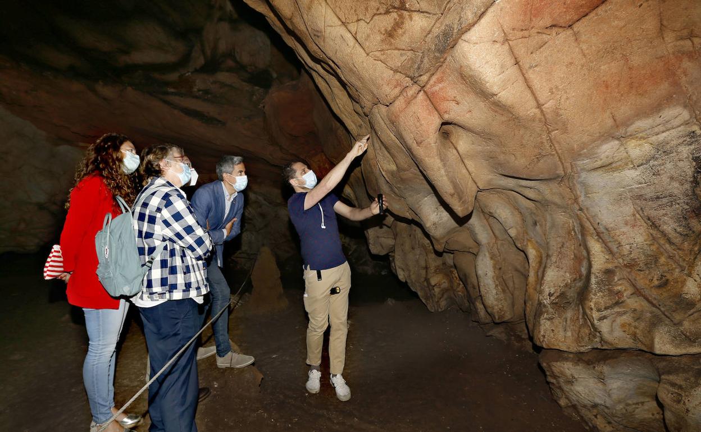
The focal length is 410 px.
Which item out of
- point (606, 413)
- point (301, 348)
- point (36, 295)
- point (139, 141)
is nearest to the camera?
point (606, 413)

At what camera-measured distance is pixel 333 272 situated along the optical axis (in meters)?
3.84

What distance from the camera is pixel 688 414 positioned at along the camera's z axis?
2.99 m

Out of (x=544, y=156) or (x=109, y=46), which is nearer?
(x=544, y=156)

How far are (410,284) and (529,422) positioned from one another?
3.23 m

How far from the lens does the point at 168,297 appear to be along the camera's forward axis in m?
2.78

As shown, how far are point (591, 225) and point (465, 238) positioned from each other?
1.83 m

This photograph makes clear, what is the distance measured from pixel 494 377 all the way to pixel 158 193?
383cm

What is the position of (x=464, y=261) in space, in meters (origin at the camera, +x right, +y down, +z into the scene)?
(1.57, 0.62, 5.61)

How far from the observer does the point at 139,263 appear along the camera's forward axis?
267 cm

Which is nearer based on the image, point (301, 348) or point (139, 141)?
point (301, 348)

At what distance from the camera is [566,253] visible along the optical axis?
376 cm

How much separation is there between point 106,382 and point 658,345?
4293mm

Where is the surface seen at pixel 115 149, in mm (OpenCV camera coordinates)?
(-1769, -502, 3064)

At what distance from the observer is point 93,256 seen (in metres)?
2.93

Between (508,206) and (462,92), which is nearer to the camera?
(462,92)

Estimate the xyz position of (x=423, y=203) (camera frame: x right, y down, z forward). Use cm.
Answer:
(85, -15, 473)

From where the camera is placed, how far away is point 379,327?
19.7 feet

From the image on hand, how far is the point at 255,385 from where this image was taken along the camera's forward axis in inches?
165

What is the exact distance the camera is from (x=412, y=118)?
3.46 metres

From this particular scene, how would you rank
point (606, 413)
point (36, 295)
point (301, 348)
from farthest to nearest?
point (36, 295) > point (301, 348) > point (606, 413)

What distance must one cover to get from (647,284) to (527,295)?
1.12 meters

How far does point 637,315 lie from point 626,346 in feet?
0.99
